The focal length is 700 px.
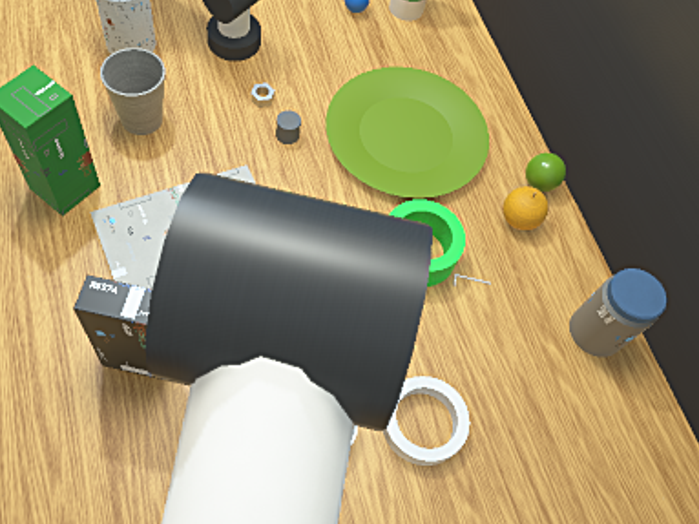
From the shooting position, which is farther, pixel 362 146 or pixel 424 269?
pixel 362 146

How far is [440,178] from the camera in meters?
1.041

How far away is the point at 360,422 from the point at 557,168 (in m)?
0.826

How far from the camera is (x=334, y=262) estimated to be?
258mm

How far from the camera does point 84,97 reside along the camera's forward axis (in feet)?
3.413

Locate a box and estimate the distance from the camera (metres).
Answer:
(46, 137), 0.816 metres

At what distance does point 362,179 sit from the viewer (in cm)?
101.4

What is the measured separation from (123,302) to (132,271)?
0.196 meters

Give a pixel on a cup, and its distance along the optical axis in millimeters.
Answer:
[132, 79], 1007 millimeters

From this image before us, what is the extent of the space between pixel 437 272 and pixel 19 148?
0.552m

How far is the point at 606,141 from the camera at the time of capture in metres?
1.199

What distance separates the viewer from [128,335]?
736 mm

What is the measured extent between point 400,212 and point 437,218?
5.3cm

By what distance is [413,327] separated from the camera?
0.833 ft

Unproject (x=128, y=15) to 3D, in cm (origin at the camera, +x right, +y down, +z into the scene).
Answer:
(-31.9, -35.7, 100.3)

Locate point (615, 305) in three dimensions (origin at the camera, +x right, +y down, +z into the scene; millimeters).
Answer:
(316, 52, 848)

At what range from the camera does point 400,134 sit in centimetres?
108.0
